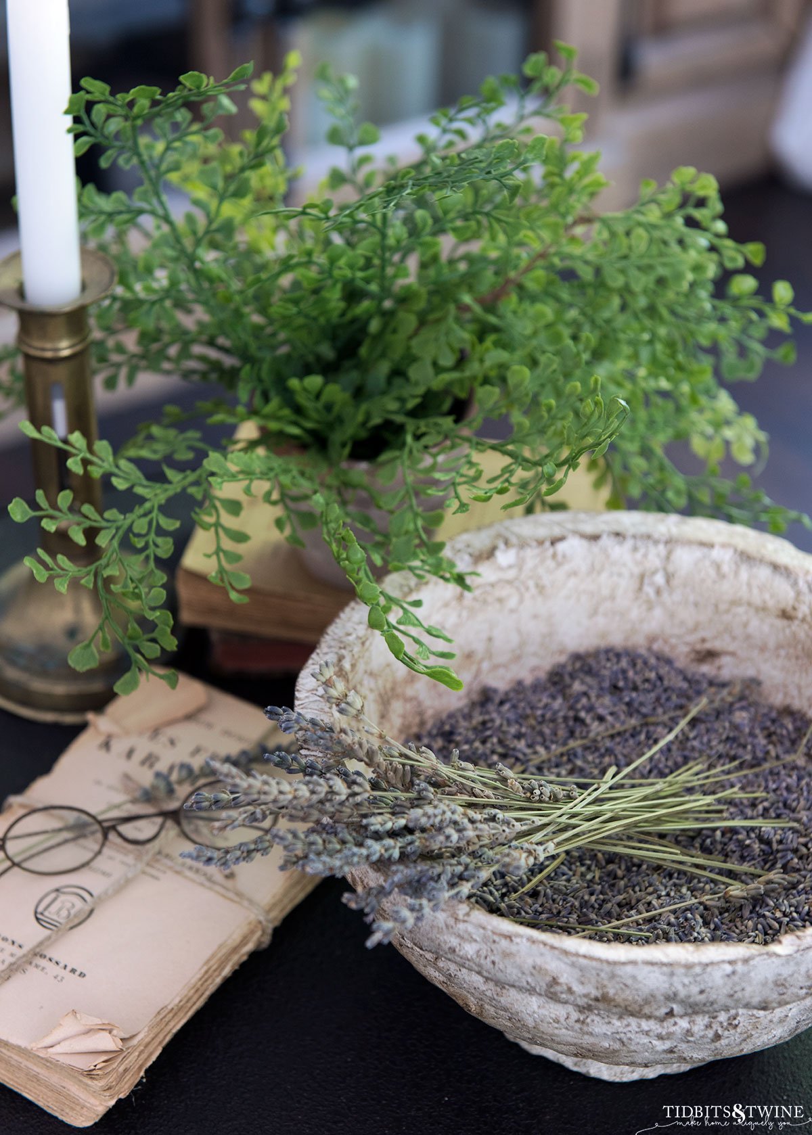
What distance separates the antique book near (x=291, y=579) from the camera? Round it. Answer: That's 94 cm.
Compute the depth of the lavender bundle in camera coordinates. Round it. Answer: 68 cm or so.
Estimate the physical length of the lavender bundle from the picture. Round it. Answer: I'd put the lavender bundle at 23 cm.
How much length does the antique book near (x=291, y=579) have? Round it. Answer: My estimate is 22 cm.
